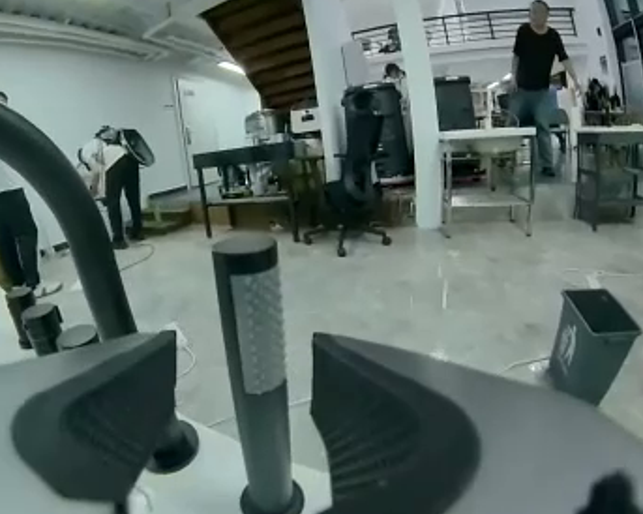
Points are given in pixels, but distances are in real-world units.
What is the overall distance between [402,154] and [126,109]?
12.331 feet

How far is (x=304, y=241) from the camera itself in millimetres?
2412

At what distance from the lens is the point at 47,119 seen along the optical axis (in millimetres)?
2000

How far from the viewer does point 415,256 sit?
2052 millimetres

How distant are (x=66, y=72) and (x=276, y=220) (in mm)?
3285

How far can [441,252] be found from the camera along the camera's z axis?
207.3cm

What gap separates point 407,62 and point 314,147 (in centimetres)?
131.3

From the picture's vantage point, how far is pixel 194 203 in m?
3.361

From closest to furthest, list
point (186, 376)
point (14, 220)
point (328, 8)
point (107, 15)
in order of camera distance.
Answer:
point (186, 376) → point (14, 220) → point (107, 15) → point (328, 8)

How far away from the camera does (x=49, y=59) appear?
1.786 meters

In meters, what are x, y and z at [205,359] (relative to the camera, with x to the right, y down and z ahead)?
(-0.477, 0.461, 1.158)

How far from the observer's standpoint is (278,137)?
3.242 meters

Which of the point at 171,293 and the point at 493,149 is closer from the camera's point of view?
the point at 171,293

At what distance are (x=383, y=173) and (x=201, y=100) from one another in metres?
3.827

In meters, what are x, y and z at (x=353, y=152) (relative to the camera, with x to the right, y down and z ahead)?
(0.250, -0.729, 1.975)

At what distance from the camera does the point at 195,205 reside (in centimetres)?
336.1

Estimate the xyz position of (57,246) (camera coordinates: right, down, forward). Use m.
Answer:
(-3.033, 0.032, 2.420)

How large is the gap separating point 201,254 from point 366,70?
3644 millimetres

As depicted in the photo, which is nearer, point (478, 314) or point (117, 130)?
point (478, 314)

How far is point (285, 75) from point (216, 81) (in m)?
1.849

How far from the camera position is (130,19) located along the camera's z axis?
2.294 m

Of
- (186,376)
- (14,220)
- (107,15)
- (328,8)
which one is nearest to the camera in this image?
(186,376)

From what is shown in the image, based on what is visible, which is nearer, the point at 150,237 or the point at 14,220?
the point at 14,220
